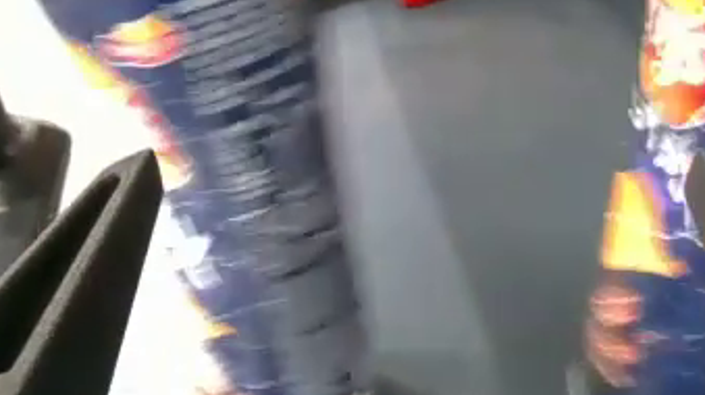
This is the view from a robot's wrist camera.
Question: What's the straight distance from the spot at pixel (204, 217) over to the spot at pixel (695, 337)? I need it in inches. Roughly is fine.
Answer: 6 in

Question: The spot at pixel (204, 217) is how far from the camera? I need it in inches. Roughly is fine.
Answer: 6 in

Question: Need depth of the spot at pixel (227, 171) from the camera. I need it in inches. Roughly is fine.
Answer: 6 in

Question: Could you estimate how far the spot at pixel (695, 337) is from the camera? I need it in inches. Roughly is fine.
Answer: 8 in

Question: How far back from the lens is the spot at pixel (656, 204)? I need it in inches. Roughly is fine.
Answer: 8 in

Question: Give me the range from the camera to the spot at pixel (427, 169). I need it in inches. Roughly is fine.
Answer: 16 in

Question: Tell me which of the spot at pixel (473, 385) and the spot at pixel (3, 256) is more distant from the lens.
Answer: The spot at pixel (3, 256)

